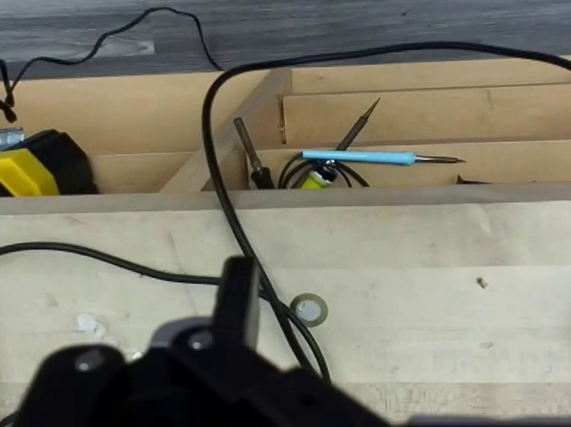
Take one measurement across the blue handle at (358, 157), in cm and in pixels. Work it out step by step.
Actual span ~ 12.5 cm
Edges: (301, 156), (415, 158)
Span in pixels = sqrt((415 - 301)**2 + (158 - 156)**2) = 114 px
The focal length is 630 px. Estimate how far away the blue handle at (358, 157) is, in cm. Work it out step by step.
Distance = focal length * actual span / span in pixels = 630 * 12.5 / 114 = 69.1 cm
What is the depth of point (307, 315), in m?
0.438
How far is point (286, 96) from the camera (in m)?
1.045
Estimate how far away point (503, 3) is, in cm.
123.1
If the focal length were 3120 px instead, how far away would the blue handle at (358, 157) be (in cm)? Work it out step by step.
Distance = focal length * actual span / span in pixels = 3120 * 12.5 / 114 = 342.1 cm
